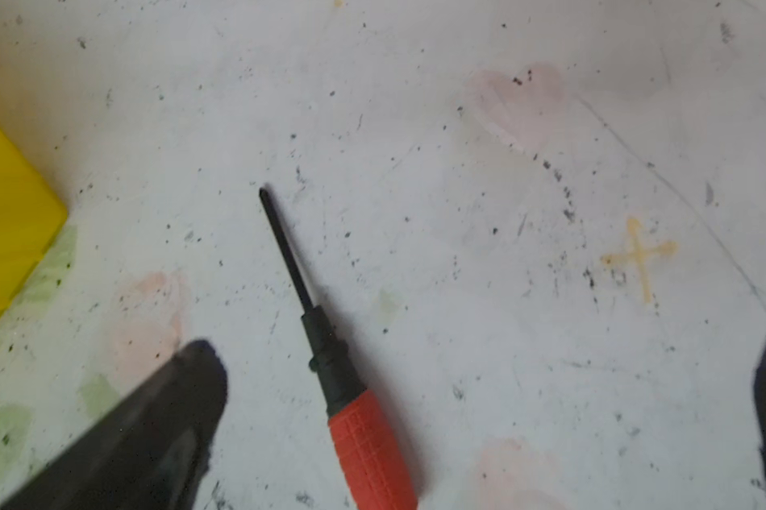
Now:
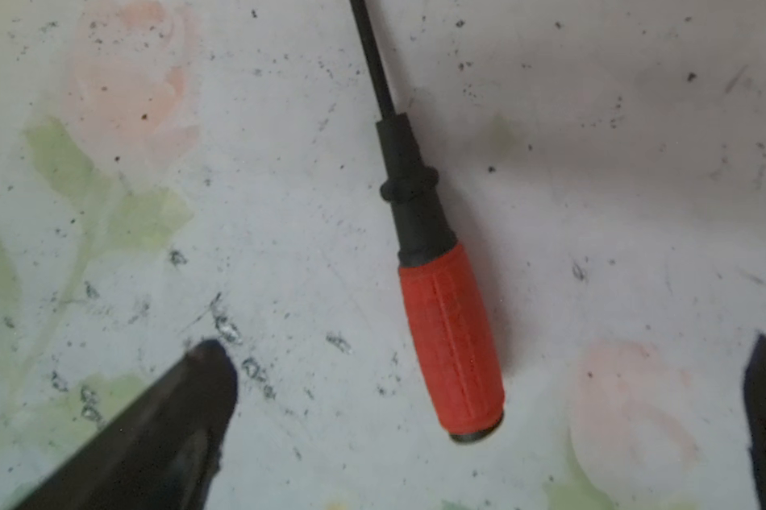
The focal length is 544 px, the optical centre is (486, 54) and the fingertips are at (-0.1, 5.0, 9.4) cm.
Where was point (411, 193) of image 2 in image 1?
[328, 361]
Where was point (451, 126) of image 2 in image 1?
[353, 307]
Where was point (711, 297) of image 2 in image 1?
[550, 387]
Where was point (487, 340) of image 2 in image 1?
[401, 464]
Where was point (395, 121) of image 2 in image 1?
[313, 312]
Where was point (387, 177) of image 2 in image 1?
[312, 354]
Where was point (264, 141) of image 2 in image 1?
[236, 352]
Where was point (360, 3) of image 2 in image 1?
[282, 238]
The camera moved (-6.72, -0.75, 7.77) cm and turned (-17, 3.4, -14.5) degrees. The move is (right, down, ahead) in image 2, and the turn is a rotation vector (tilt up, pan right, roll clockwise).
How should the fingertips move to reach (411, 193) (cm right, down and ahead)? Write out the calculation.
Match in image 1: (328, 361)
Lens distortion: small
With the camera's turn undone = (328, 361) rotated by (17, -3.4, 14.5) degrees = (263, 132)
Parallax in x = 263 − 411 = -148 px
Pixels from centre = 263 − 486 = -223 px
Depth = (focal length × move right − pixels from centre × move ahead) ÷ parallax = (544 × (-6.72) − (-223) × 7.77) ÷ (-148) = (-3655.68 − (-1732.71)) ÷ (-148) = -1922.97 ÷ (-148) = 13.0 cm
Right of the camera ≈ -1.8 cm
Down from the camera ≈ 3.1 cm
Offset = (right, down, depth) − fingertips = (-1.8, 3.1, 13.0) − (-0.1, 5.0, 9.4) = (-1.7, -1.9, 3.6) cm
Would the fingertips close on that exact spot? no
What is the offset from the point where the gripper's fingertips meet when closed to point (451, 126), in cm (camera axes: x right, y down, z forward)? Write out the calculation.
Match in image 1: (353, 307)
Lens distortion: small
With the camera's turn undone = (353, 307) rotated by (17, -3.4, 14.5) degrees = (294, 93)
Parallax in x = 294 − 451 = -157 px
Pixels from centre = 294 − 486 = -192 px
Depth = (focal length × move right − pixels from centre × move ahead) ÷ parallax = (544 × (-6.72) − (-192) × 7.77) ÷ (-157) = (-3655.68 − (-1491.84)) ÷ (-157) = -2163.84 ÷ (-157) = 13.8 cm
Right of the camera = (x − centre x) × depth ÷ focal length = (451 − 486) × 13.8 ÷ 544 = -0.9 cm
Down from the camera = (y − centre y) × depth ÷ focal length = (126 − 54) × 13.8 ÷ 544 = 1.8 cm
Offset = (right, down, depth) − fingertips = (-0.9, 1.8, 13.8) − (-0.1, 5.0, 9.4) = (-0.8, -3.2, 4.4) cm
Would the fingertips close on that exact spot? no
